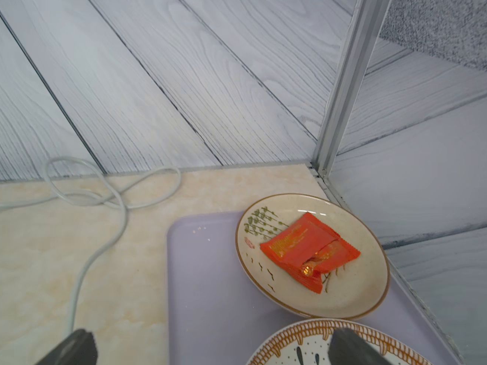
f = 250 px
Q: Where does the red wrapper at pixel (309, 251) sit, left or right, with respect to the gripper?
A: right
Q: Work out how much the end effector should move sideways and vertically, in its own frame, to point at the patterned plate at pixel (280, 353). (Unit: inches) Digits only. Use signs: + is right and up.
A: [2.2, -5.0]
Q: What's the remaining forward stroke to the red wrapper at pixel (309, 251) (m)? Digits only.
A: 0.170
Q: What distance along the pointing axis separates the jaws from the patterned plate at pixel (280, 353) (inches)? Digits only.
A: 2.7
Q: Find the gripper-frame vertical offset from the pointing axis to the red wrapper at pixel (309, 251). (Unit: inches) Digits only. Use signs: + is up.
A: -4.3
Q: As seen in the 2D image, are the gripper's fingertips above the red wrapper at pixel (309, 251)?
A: no
